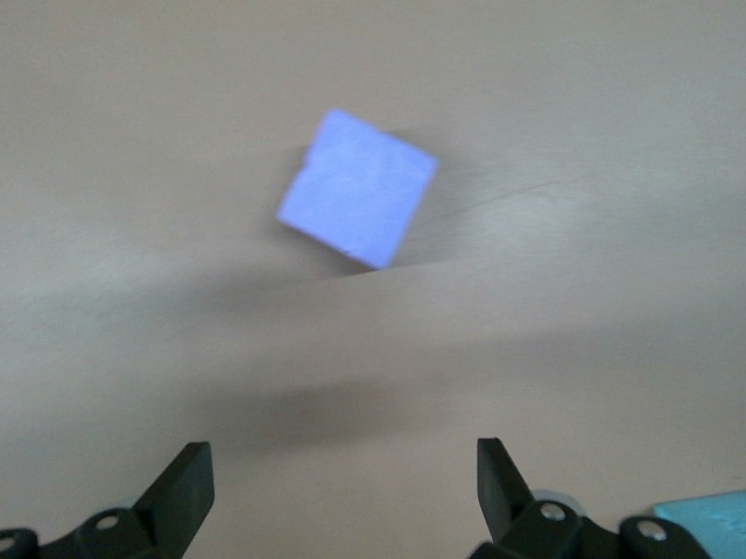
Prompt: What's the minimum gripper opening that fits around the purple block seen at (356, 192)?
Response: 2.4 in

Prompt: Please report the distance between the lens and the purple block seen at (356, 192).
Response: 8.9 in

